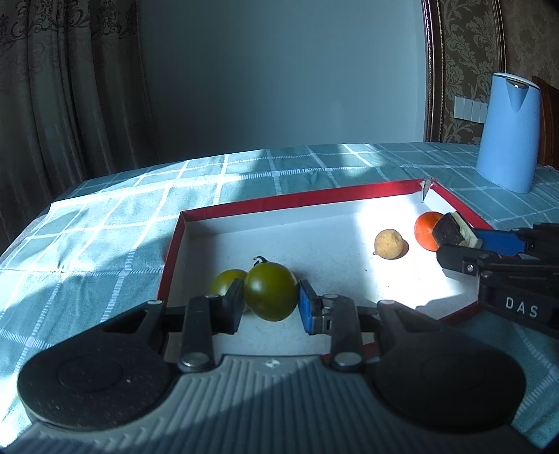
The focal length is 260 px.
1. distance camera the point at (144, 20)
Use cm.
About 83.1 centimetres
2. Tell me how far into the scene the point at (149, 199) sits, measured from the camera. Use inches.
About 15.1 inches
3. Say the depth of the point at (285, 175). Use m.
About 0.424 metres
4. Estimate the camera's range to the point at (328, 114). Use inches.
About 38.9 inches
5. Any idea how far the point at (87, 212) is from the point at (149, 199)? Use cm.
About 12.6 centimetres
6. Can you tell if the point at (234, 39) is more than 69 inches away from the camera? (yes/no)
No
